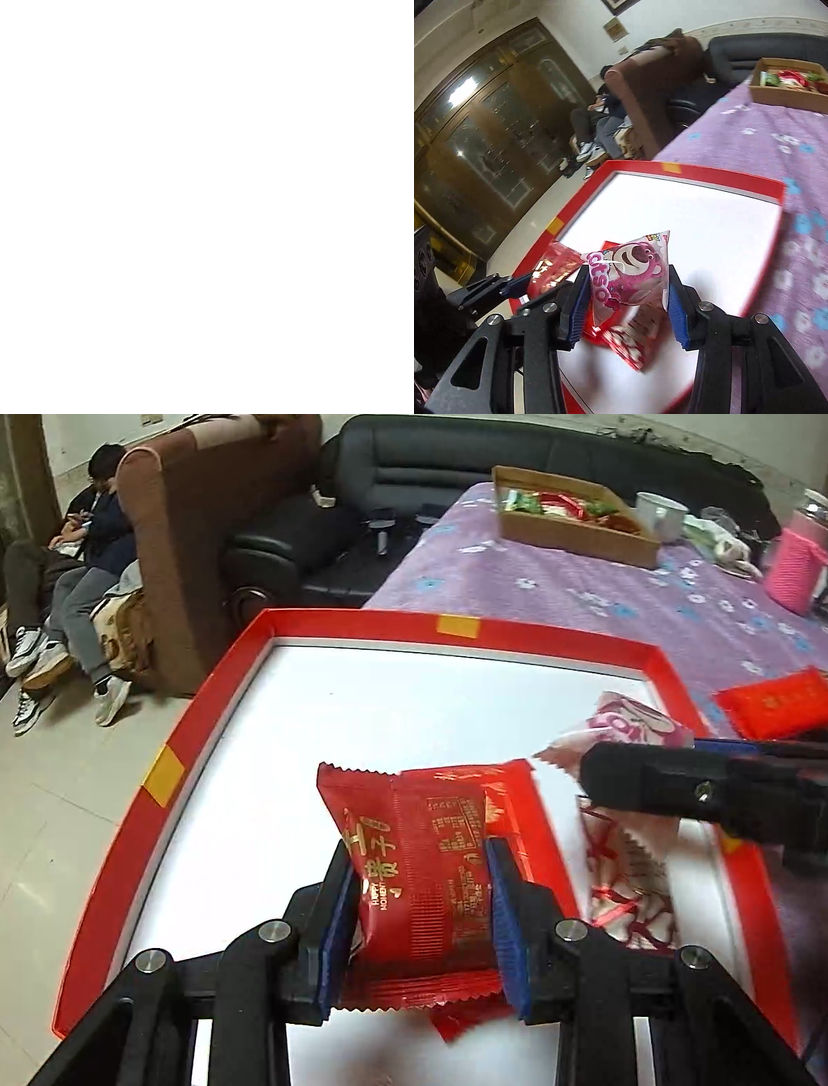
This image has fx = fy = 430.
closer to camera (the red foil snack packet seen at (421, 874) vs the red-rimmed white tray seen at (373, 715))	The red foil snack packet
nearer of the point at (99, 778) and the point at (386, 939)	The point at (386, 939)
camera depth of the point at (228, 839)	16.6 cm
farther item, the point at (209, 504) vs the point at (575, 522)	The point at (209, 504)
proximity winner the point at (155, 663) vs the point at (424, 708)	The point at (424, 708)
true distance the red-rimmed white tray seen at (373, 715) to the point at (209, 504)	118.2 cm
true distance the red foil snack packet seen at (421, 874) to the point at (386, 939)	1.9 cm
